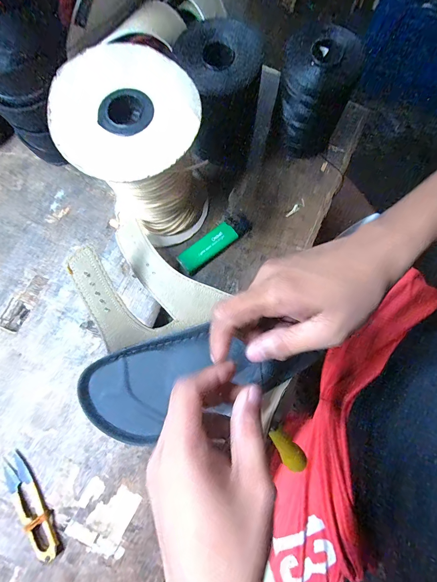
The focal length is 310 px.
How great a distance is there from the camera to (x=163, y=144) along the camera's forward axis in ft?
0.692

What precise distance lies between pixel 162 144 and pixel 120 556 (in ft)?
1.196

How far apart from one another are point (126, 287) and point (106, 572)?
271mm

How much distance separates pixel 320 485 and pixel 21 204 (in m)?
0.520

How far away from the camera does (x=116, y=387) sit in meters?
0.305

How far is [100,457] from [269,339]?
219 millimetres

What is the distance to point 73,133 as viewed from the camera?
210mm

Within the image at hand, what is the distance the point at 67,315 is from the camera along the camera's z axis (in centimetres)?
33.1

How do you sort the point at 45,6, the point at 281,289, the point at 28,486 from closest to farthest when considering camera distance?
the point at 281,289 < the point at 45,6 < the point at 28,486

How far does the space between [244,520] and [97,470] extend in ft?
0.655

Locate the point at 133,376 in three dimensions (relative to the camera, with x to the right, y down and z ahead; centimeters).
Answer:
(-8.4, 8.5, 30.7)

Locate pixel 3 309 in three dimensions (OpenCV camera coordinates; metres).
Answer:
(-0.231, 0.020, 0.333)

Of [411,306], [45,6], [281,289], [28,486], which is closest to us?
[281,289]

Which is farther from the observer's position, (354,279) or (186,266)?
(186,266)

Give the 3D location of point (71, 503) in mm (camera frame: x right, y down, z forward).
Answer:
(-142, 207, 300)

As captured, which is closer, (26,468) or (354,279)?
(354,279)

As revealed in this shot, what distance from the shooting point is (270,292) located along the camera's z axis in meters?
0.204

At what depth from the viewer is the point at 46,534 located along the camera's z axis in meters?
0.291

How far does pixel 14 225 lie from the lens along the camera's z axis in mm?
347

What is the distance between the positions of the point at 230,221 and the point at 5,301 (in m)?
0.258

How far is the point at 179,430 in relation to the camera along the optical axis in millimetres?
186

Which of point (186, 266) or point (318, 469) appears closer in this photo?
point (186, 266)

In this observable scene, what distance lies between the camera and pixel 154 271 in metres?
0.285
